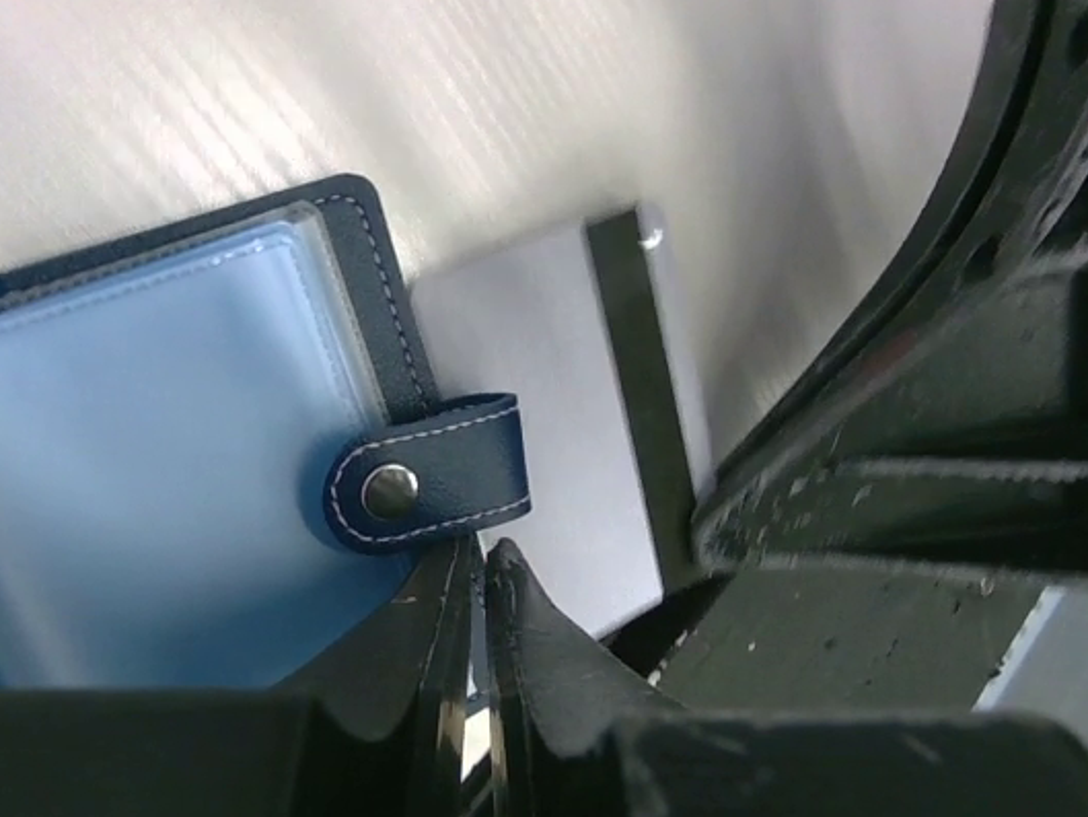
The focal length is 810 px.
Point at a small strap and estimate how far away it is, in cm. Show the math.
Pixel: (441, 476)
Edges: (326, 500), (524, 450)
Size in the image = sqrt((524 - 326)^2 + (500 - 450)^2) = 204 px
Real size ≈ 3.5 cm
Distance = focal length * real size / size in the image = 810 * 3.5 / 204 = 13.9 cm
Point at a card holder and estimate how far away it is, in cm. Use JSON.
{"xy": [83, 474], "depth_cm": 11.3}
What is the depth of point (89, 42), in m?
0.114
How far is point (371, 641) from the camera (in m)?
0.094
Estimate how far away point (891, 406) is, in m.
0.151
